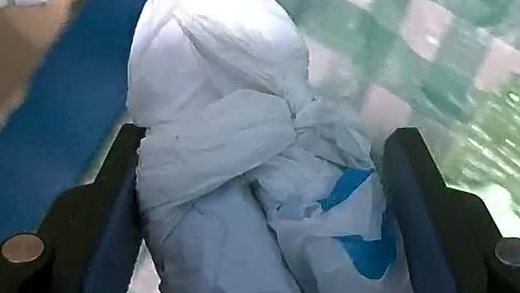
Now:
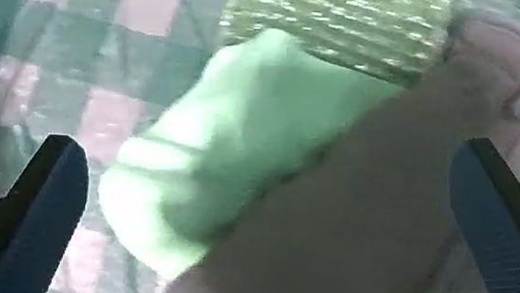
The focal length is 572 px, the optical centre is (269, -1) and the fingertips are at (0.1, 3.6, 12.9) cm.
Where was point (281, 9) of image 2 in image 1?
[497, 165]
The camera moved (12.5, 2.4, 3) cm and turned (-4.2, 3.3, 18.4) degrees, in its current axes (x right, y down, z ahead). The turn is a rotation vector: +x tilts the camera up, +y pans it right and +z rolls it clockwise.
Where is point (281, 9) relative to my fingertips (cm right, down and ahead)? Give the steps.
Match in image 1: (497, 165)
Lens distortion: too large to triangulate
Depth ≈ 28.2 cm
Right of the camera = (x − centre x) × depth / focal length = (281 − 269) × 28.2 / 572 = 0.6 cm
Down from the camera = (y − centre y) × depth / focal length = (9 − (-1)) × 28.2 / 572 = 0.5 cm
Offset = (right, down, depth) − fingertips = (0.6, 0.5, 28.2) − (0.1, 3.6, 12.9) = (0.5, -3.1, 15.3) cm
Between the fingers? no
